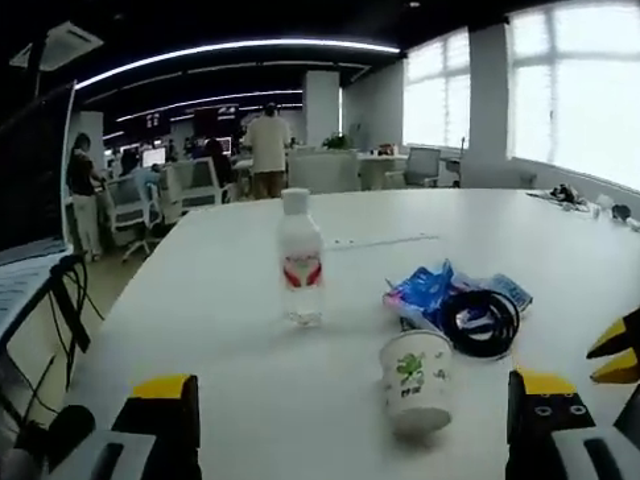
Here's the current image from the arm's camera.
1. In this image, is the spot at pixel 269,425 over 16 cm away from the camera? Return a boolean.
True
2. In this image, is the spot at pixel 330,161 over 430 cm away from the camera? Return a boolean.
False
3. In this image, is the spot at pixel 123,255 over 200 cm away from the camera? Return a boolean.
True
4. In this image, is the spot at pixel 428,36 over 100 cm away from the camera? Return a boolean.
True
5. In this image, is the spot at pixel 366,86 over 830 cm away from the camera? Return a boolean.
False
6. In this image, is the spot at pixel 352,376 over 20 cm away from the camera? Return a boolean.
True
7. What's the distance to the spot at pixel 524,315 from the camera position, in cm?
33 cm
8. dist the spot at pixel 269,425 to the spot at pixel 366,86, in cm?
639 cm
